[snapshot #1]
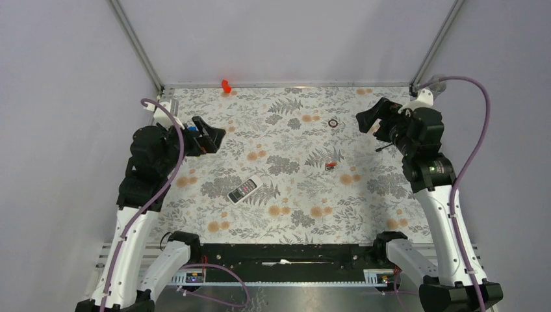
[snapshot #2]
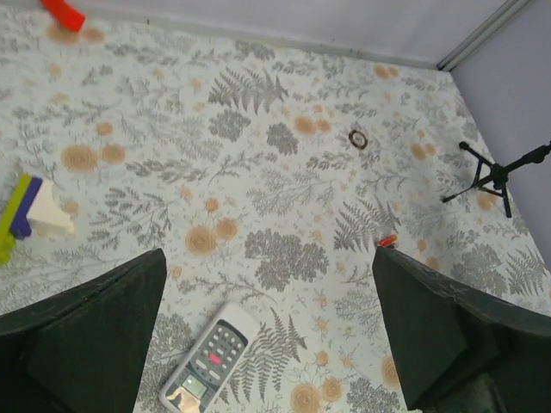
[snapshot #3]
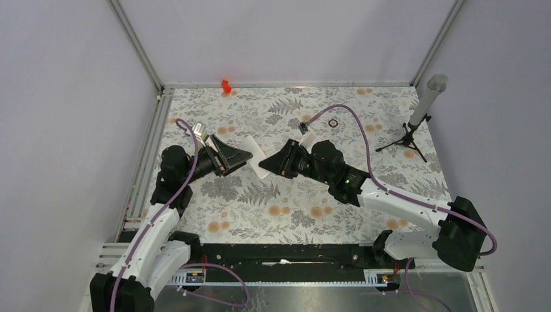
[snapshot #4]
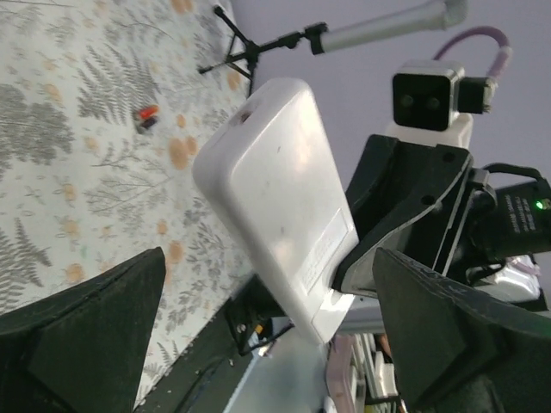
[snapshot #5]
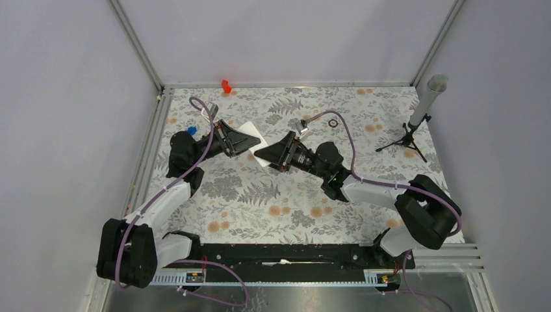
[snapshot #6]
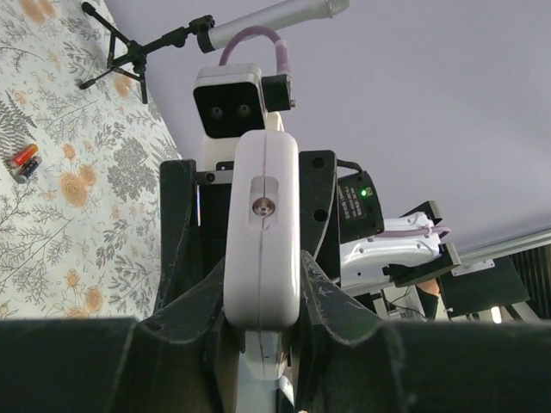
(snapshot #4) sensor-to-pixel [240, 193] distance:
11.9 cm.
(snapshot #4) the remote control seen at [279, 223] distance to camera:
13.6 cm.
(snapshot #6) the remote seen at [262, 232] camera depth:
8.5 cm.
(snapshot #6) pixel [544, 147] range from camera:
79.4 cm.
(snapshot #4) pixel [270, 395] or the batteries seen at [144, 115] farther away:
Pixel [270, 395].
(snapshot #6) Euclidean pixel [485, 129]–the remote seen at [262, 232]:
85.5 cm.
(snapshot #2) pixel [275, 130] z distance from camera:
61.2 cm.
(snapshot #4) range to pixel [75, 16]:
39.4 cm.
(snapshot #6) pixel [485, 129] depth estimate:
79.0 cm.
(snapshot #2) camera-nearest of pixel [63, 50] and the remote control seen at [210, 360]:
The remote control seen at [210, 360].
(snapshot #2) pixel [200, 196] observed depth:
50.5 cm.
